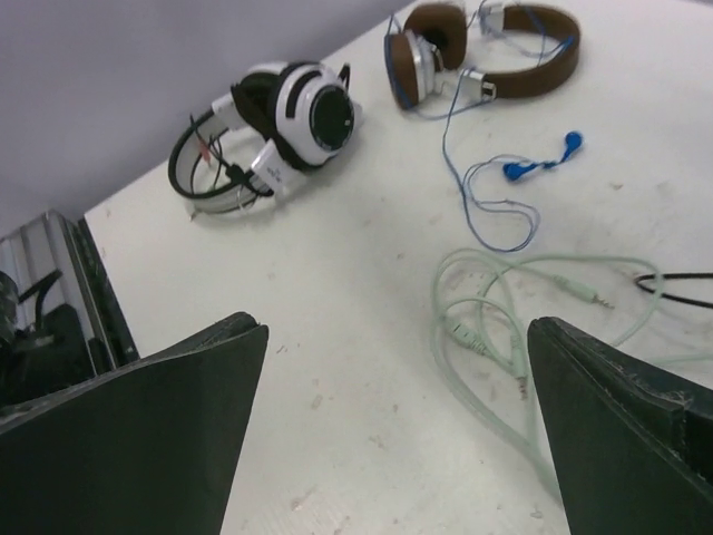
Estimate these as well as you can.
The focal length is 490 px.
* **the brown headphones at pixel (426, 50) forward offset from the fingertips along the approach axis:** 0.430 m
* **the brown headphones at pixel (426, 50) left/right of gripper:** Right
